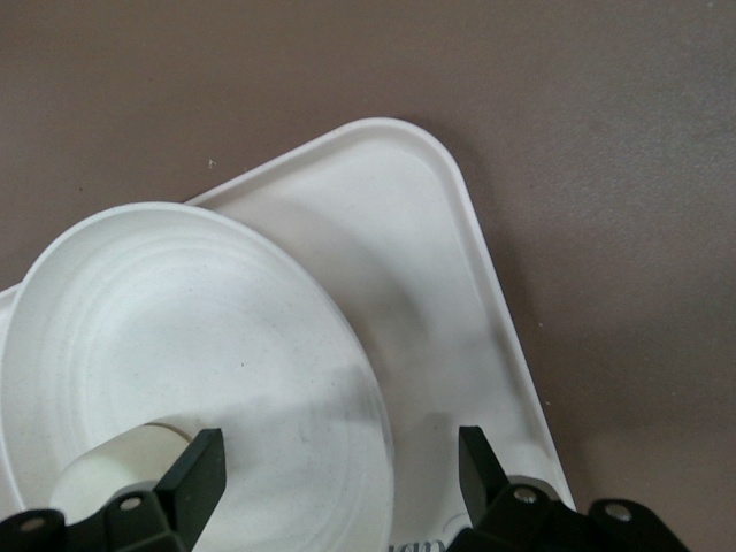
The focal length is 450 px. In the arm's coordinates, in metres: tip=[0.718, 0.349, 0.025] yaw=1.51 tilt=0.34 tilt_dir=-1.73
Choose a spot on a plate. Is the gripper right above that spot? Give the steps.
Plate: pixel (159, 313)
Spot straight below the gripper: (362, 416)
Error right in the picture ~ -0.103 m
Error up in the picture ~ 0.040 m
Picture right, in the arm's axes = (cos(yaw), sin(yaw)) = (cos(1.51), sin(1.51)) = (0.061, 0.998)
Picture up, in the arm's axes = (-sin(yaw), cos(yaw)) = (-0.998, 0.061)
Move = error right * picture right + error up * picture up = -0.103 * (0.061, 0.998) + 0.040 * (-0.998, 0.061) = (-0.046, -0.100) m
Target = tip + move = (0.718, 0.349) + (-0.046, -0.100) = (0.672, 0.249) m
Length of the move = sqrt((-0.046)**2 + (-0.100)**2) = 0.110 m
Lined up (within 0.02 m)? 0.110 >= 0.02, so no
